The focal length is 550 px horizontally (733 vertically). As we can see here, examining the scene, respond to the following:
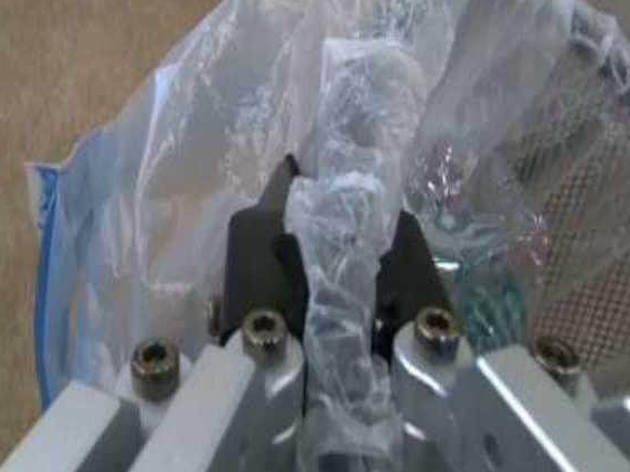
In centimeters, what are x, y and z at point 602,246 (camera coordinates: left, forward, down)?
(-10.7, 21.5, 0.3)

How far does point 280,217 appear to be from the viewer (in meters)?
0.111

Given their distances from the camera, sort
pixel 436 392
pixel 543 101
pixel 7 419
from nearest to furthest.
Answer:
pixel 436 392
pixel 543 101
pixel 7 419

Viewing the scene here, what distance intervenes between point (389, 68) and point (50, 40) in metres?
0.686

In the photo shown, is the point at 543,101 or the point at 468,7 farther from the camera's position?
the point at 543,101

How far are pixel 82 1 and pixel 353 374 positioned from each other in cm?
77.7

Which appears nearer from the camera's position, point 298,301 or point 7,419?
point 298,301

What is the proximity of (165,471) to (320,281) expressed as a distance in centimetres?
4.3

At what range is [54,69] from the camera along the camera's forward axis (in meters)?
0.646

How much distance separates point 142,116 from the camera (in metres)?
0.134

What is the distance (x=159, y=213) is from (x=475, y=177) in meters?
0.103

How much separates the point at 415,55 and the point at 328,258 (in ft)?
0.141

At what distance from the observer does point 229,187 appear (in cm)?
13.0

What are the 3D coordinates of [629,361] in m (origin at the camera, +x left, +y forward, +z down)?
(-0.123, 0.228, 0.037)

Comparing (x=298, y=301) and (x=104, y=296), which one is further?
(x=104, y=296)

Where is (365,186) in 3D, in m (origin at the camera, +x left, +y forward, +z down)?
(-0.010, 0.108, -0.007)

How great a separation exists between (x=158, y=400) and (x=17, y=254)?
487mm

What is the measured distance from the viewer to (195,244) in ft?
0.420

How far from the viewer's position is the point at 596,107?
188 millimetres

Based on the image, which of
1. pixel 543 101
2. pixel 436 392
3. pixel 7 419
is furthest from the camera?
pixel 7 419

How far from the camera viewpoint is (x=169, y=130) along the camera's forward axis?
0.425 ft

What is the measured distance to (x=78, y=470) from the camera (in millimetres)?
67

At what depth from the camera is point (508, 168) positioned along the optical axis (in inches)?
7.64
